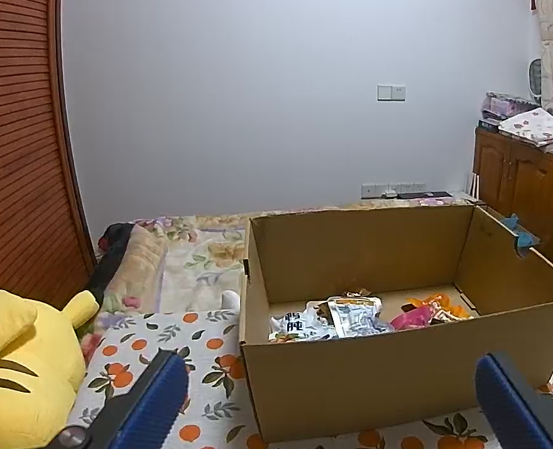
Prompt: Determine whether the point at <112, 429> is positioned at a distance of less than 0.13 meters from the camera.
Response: yep

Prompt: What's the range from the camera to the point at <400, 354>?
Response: approx. 0.263 meters

